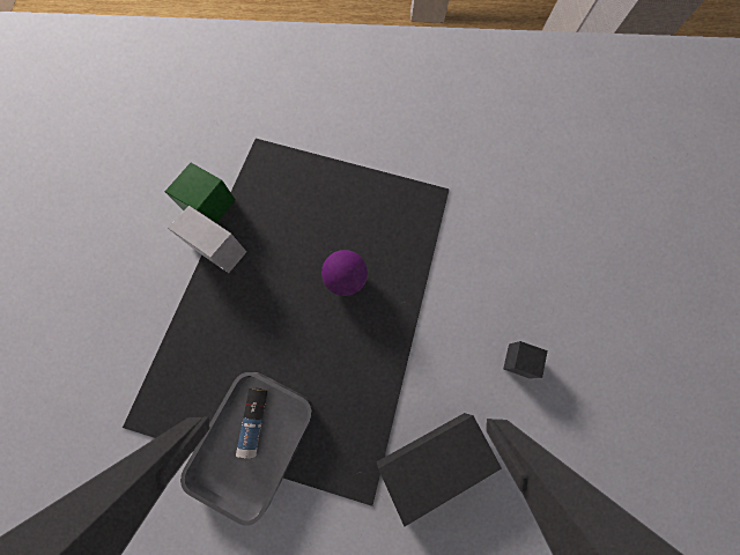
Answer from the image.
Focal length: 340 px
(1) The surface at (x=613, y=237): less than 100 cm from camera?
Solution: yes
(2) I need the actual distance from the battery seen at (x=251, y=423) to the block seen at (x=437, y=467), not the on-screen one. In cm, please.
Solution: 20.5
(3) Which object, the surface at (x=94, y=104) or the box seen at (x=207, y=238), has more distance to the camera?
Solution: surface at (x=94, y=104)
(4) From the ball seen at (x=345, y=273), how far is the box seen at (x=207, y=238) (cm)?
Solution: 16.6
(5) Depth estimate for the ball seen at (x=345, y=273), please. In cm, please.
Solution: 39.7
